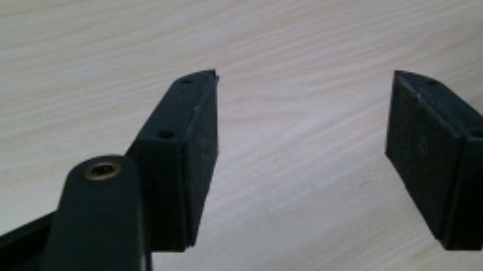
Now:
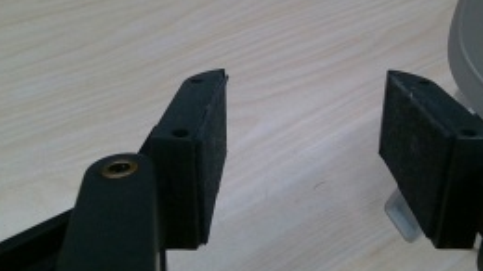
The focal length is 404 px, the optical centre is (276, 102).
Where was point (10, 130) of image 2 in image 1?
[60, 110]
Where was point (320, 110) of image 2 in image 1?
[364, 110]
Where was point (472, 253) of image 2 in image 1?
out of view
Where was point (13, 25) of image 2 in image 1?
[62, 6]
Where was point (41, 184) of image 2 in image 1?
hidden
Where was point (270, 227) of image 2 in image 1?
[317, 222]
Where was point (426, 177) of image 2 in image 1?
on the gripper
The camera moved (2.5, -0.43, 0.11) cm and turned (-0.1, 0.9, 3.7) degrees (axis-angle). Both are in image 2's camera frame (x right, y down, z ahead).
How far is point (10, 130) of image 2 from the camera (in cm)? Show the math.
Same point in image 1: (60, 110)
Lens distortion: small
With the camera's turn undone = (60, 110) rotated by (0.1, -0.9, -3.7) degrees = (53, 124)
Disparity in x = 53 - 10 = 43 px
Pixels from centre = 53 - 276 = -223 px
Depth = (focal length × move right - pixels from centre × move ahead) / disparity = (404 × 2.5 - (-223) × 0.11) / 43 = (1010 - (-24.53)) / 43 = 1034.53 / 43 = 24.1 cm
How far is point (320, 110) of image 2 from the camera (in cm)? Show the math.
Same point in image 1: (364, 110)
Lens distortion: small
With the camera's turn undone = (364, 110) rotated by (0.1, -0.9, -3.7) degrees = (358, 104)
Disparity in x = 358 - 320 = 38 px
Pixels from centre = 358 - 276 = 82 px
Depth = (focal length × move right - pixels from centre × move ahead) / disparity = (404 × 2.5 - 82 × 0.11) / 38 = (1010 - 9.02) / 38 = 1000.98 / 38 = 26.3 cm
